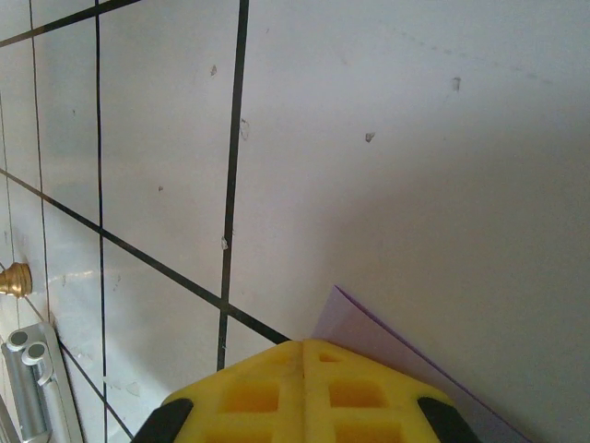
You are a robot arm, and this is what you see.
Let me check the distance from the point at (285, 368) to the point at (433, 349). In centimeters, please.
3.0 centimeters
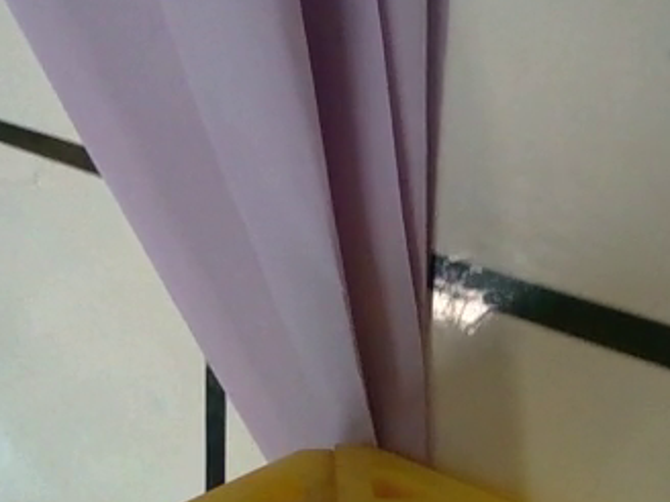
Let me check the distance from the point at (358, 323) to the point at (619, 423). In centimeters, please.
2.9 centimeters
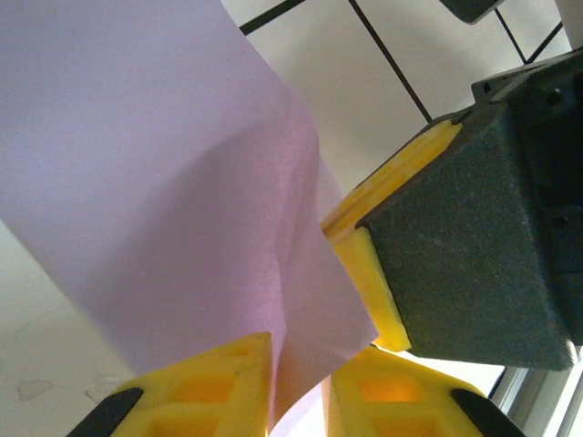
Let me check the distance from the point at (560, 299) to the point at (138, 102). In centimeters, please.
12.8 centimeters
